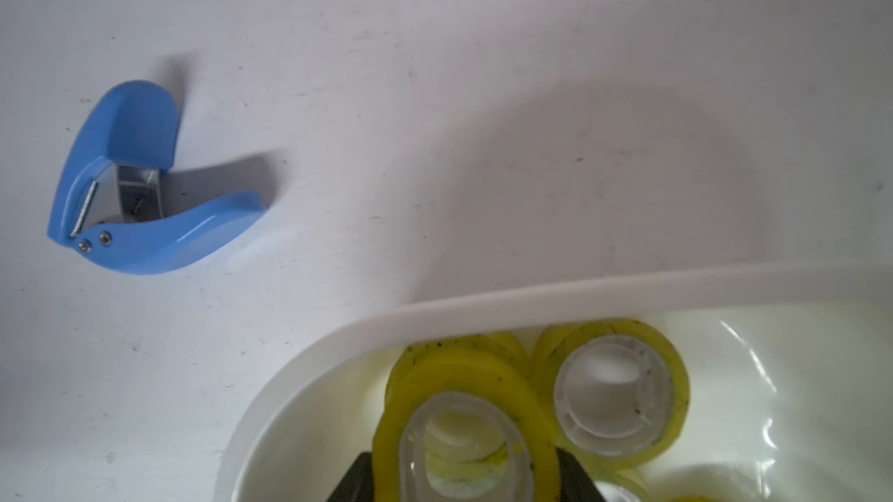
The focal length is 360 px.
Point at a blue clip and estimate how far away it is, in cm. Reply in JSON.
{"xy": [123, 149], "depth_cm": 11.4}
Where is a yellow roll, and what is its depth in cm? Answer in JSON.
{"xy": [469, 374], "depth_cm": 7.5}
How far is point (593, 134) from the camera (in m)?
0.119
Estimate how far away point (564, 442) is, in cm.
11.3
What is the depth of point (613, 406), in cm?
11.7
